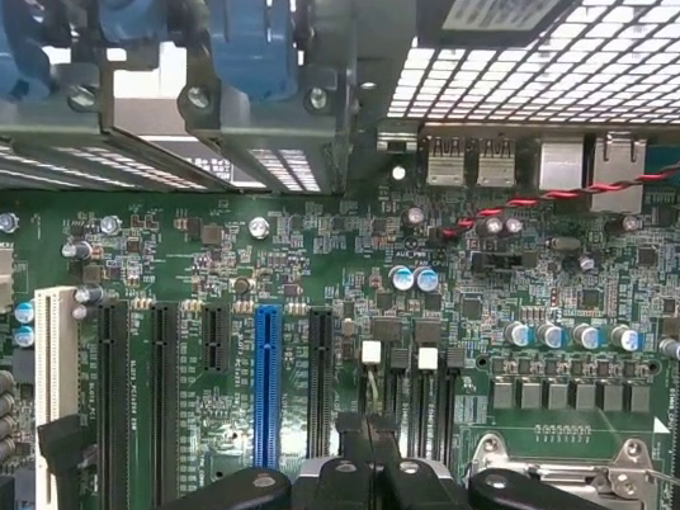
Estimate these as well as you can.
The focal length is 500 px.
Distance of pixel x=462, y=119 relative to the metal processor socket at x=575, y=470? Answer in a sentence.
The segment joining the metal processor socket at x=575, y=470 and pixel x=462, y=119 has a length of 5.6 inches.
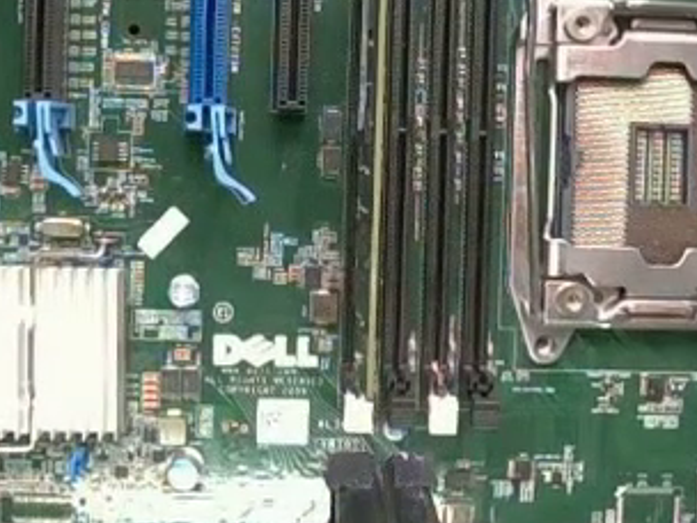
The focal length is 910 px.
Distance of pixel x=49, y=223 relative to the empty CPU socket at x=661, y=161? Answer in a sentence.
The segment joining the empty CPU socket at x=661, y=161 and pixel x=49, y=223 has a length of 6.2 inches.
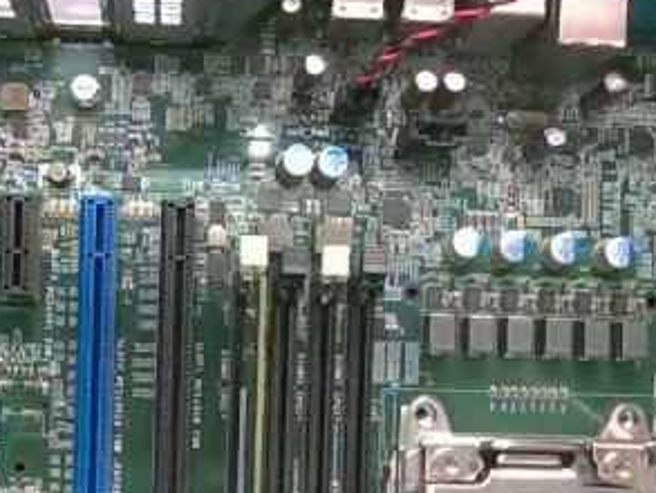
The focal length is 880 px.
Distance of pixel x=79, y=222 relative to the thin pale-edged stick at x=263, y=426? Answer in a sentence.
The segment joining the thin pale-edged stick at x=263, y=426 and pixel x=79, y=222 has a length of 2.8 inches.
